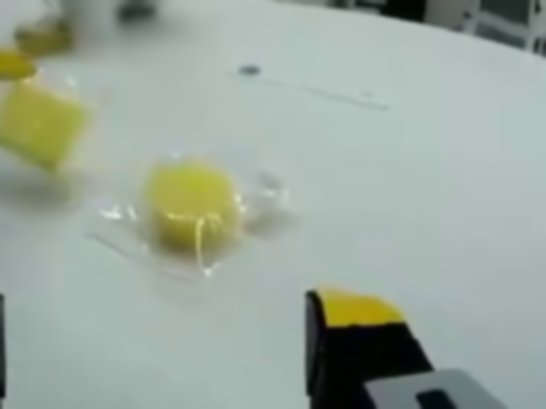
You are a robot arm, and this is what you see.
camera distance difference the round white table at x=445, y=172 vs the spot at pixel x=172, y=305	15.5 centimeters
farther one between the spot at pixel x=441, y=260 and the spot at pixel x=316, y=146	The spot at pixel x=316, y=146
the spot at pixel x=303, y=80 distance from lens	62.5 centimeters
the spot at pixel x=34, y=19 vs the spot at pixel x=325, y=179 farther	The spot at pixel x=34, y=19
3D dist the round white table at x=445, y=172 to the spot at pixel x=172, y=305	34.3 centimeters
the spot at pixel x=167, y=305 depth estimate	28.8 centimeters
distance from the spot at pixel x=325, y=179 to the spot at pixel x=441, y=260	15.7 centimeters
